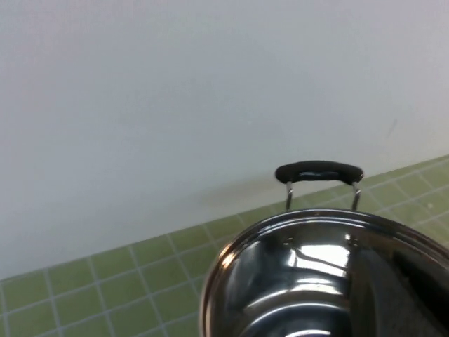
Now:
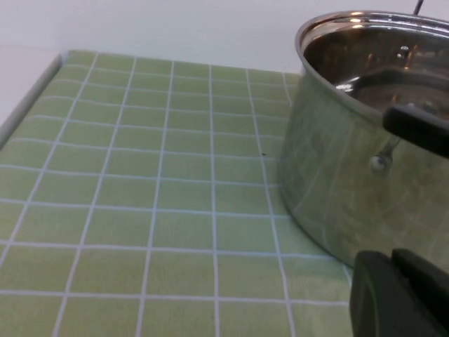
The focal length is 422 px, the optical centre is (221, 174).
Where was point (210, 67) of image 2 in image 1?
[91, 262]
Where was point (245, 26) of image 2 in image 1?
[114, 214]
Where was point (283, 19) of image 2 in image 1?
[150, 196]
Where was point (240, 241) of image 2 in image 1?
out of view
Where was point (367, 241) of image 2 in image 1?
out of view
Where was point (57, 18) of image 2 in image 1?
out of view
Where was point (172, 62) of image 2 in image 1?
[46, 274]
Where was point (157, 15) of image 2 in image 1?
[11, 240]
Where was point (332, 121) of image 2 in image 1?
out of view
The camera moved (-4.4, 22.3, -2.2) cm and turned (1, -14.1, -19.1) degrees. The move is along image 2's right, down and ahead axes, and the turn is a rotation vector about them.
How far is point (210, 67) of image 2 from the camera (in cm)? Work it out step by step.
Same point in image 1: (91, 262)
Lens distortion: small
Corrected for the turn = (91, 262) rotated by (-1, 14.1, 19.1) degrees = (175, 236)
Shift in y = 236 − 67 = 169 px
Pixels from centre = 236 − 174 = 62 px
Depth = (focal length × move down − pixels from centre × move ahead) ÷ shift = (422 × 22.3 − 62 × (-2.2)) ÷ 169 = (9410.6 − (-136.4)) ÷ 169 = 9547 ÷ 169 = 56.5 cm
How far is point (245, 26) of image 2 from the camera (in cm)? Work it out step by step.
Same point in image 1: (114, 214)
Lens distortion: small
Corrected for the turn = (114, 214) rotated by (-1, 14.1, 19.1) degrees = (210, 201)
Shift in y = 201 − 26 = 175 px
Pixels from centre = 201 − 174 = 27 px
Depth = (focal length × move down − pixels from centre × move ahead) ÷ shift = (422 × 22.3 − 27 × (-2.2)) ÷ 175 = (9410.6 − (-59.4)) ÷ 175 = 9470 ÷ 175 = 54.1 cm
